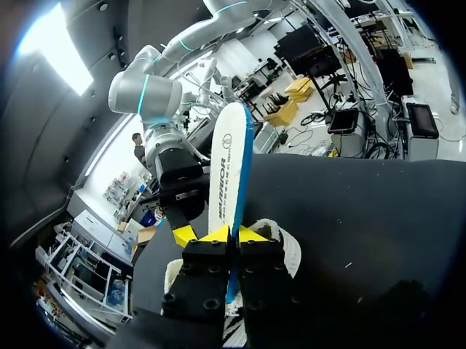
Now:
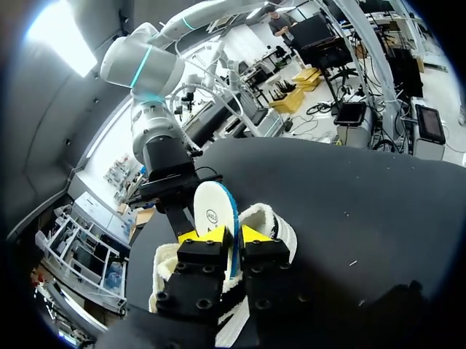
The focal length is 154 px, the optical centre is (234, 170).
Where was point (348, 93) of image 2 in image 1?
[340, 100]
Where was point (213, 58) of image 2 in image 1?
[207, 75]
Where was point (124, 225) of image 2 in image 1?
[124, 244]
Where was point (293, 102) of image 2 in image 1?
[287, 114]
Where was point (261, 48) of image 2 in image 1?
[252, 61]
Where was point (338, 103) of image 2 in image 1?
[331, 111]
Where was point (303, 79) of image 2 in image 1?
[295, 90]
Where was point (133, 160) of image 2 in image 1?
[132, 178]
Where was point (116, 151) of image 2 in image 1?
[114, 170]
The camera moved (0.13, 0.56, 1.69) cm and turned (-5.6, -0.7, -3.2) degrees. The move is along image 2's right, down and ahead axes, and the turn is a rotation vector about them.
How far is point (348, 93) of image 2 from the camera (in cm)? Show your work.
Same point in image 1: (340, 100)
Lens distortion: too large to triangulate
Depth ~ 82.6 cm
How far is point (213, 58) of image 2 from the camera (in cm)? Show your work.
Same point in image 1: (207, 75)
Lens distortion: too large to triangulate
Depth ~ 108.2 cm
